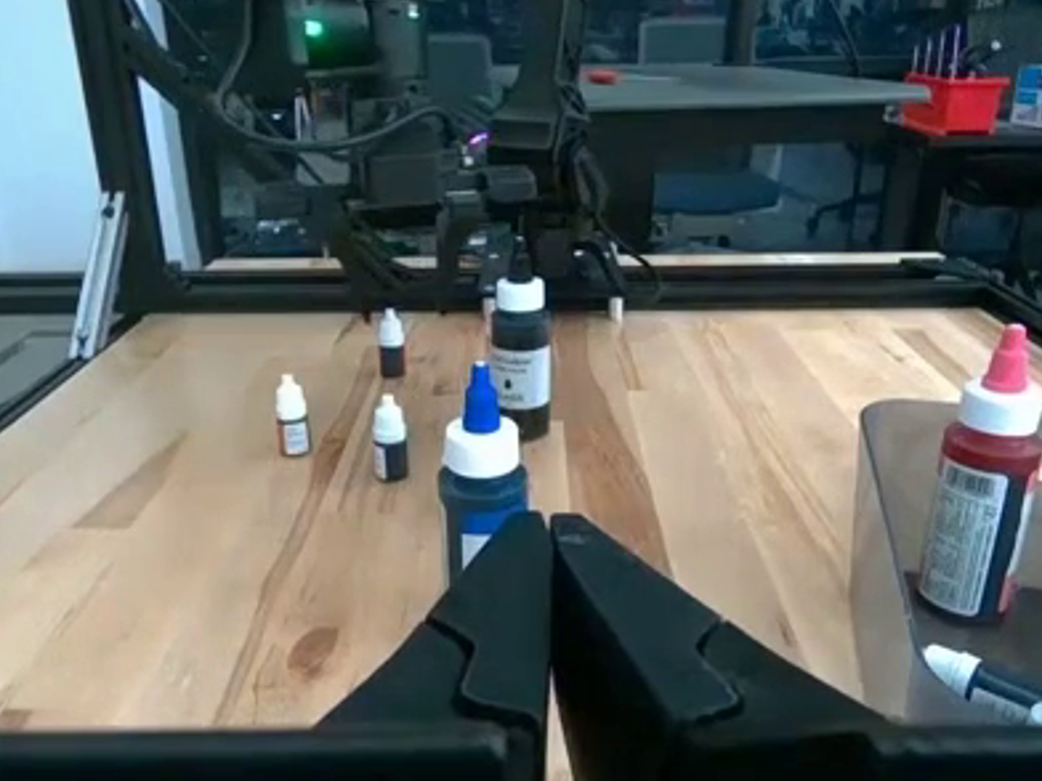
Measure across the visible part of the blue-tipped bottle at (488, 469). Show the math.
Physical span ≈ 3.0 cm
Endpoints: (440, 474), (522, 467)
Apparent span = √((522 - 440)² + (474 - 467)²) = 82 px
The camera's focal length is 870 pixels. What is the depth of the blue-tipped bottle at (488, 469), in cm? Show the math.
Distance from the camera = focal length · physical span / apparent span = 870 · 3.0 / 82 = 31.8 cm
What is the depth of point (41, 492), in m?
0.482
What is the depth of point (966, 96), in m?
2.144
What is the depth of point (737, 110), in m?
1.033
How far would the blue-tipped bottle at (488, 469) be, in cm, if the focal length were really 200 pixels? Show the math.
Distance from the camera = focal length · physical span / apparent span = 200 · 3.0 / 82 = 7.3 cm
